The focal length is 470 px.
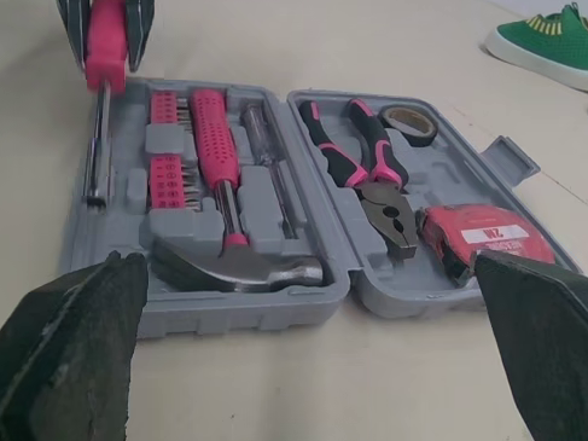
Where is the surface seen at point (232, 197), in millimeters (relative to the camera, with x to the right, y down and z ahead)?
(-30, -12, 235)

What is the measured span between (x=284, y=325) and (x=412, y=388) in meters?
0.054

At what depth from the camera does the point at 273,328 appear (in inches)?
7.48

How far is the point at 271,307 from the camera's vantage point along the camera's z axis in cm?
18.1

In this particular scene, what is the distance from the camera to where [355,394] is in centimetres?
17.5

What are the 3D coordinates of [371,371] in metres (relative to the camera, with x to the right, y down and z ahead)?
(0.030, 0.058, 0.183)

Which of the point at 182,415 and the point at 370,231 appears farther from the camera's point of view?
the point at 370,231

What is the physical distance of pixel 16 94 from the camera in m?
0.295

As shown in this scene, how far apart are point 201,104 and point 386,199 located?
133 mm

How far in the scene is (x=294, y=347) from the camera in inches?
7.33

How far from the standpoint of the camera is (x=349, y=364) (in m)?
0.184

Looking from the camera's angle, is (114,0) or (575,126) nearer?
(114,0)

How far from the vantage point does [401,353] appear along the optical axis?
192 millimetres

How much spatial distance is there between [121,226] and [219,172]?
0.059 metres

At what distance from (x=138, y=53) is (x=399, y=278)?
178 mm

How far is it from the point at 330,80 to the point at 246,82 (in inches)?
3.10

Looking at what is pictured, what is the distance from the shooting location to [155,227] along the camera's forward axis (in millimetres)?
206

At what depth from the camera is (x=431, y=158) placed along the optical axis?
315 millimetres

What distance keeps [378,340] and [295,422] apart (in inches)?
2.04

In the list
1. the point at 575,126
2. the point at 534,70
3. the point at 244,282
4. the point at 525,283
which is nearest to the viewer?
the point at 525,283

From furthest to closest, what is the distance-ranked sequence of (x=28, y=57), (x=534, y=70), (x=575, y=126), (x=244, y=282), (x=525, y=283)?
(x=534, y=70)
(x=575, y=126)
(x=28, y=57)
(x=244, y=282)
(x=525, y=283)

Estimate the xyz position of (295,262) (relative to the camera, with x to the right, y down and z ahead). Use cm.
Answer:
(0.1, 1.8, 20.1)

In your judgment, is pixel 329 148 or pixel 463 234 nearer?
pixel 463 234
